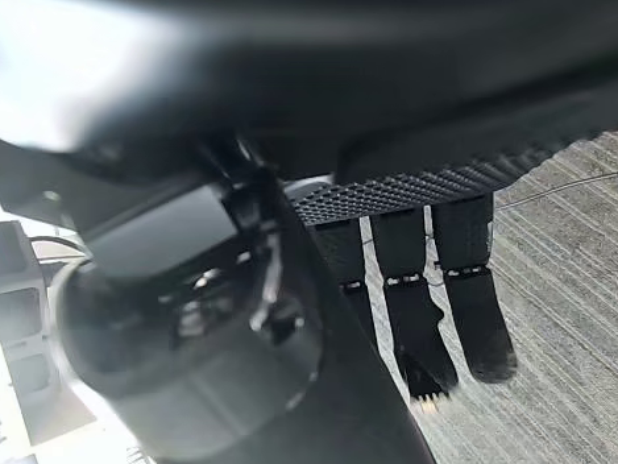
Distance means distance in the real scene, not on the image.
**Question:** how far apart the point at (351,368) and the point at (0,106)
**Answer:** ~5.5 centimeters

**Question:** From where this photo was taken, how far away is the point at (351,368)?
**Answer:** ~5.9 centimeters

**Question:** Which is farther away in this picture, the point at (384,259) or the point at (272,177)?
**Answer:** the point at (384,259)

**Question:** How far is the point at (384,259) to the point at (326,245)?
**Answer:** ~2.6 centimeters

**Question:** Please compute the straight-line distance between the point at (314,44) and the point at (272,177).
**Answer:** ~2.2 centimeters

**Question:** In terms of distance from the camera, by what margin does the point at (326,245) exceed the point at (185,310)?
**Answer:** ~6.9 centimeters

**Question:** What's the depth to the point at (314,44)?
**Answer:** ~4.9 centimeters

